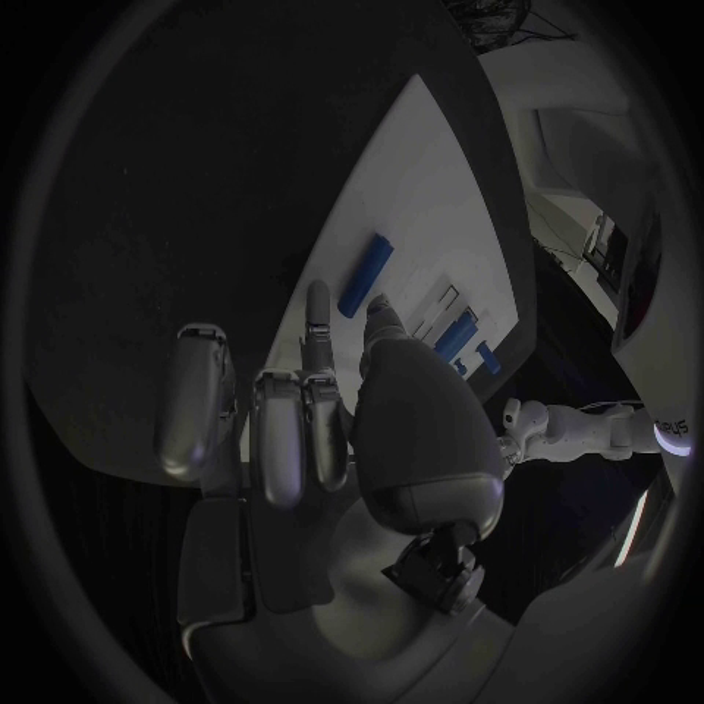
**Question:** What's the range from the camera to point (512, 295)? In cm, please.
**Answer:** Somewhere near 24.3 centimeters.

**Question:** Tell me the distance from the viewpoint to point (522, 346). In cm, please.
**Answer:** Point (522, 346) sits about 45.4 centimeters away.

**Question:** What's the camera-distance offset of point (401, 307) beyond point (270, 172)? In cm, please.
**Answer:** By about 9.2 centimeters.

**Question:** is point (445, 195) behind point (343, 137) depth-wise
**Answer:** yes

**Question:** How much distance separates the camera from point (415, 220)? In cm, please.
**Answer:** Somewhere near 12.8 centimeters.

